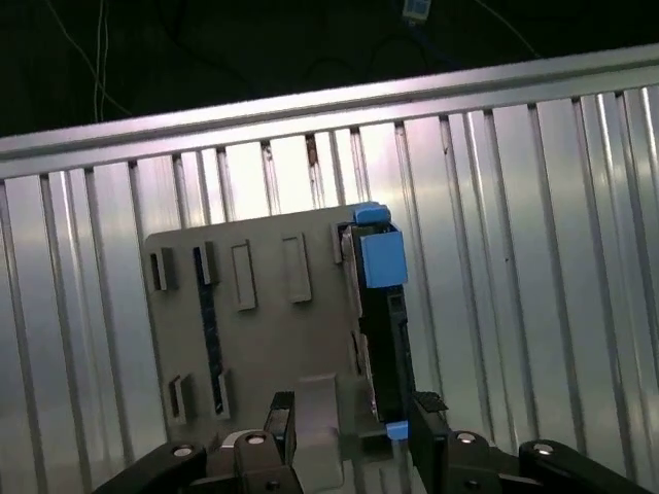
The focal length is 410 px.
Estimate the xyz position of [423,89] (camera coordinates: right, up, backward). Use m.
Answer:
(0.086, 0.144, -0.361)

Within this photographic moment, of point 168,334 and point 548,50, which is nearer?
point 168,334

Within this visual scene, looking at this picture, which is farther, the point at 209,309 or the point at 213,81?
the point at 213,81

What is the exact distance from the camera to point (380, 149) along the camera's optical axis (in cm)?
36.3

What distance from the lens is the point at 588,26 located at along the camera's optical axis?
1186 mm

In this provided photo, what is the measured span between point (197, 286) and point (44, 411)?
19.0 cm

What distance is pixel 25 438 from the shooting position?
360 mm

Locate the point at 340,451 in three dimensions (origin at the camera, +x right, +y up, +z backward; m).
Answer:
(0.007, -0.107, -0.217)

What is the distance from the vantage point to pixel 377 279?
20.0 centimetres

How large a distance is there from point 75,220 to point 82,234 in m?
0.014

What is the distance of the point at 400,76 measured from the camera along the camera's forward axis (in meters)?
1.182

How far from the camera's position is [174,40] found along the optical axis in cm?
119.6

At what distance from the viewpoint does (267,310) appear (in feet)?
1.152

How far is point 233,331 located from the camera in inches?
13.85

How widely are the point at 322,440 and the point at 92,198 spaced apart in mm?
297

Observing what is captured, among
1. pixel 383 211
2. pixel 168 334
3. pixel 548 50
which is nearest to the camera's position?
pixel 383 211

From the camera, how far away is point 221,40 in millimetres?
1190

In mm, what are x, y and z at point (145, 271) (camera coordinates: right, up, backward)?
(-148, -16, -333)

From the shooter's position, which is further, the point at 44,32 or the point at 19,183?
the point at 44,32

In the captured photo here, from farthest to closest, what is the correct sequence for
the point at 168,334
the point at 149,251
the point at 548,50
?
the point at 548,50
the point at 168,334
the point at 149,251

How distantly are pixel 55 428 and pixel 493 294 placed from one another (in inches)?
16.09

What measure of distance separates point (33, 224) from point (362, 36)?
1081 millimetres

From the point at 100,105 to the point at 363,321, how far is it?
4.278ft
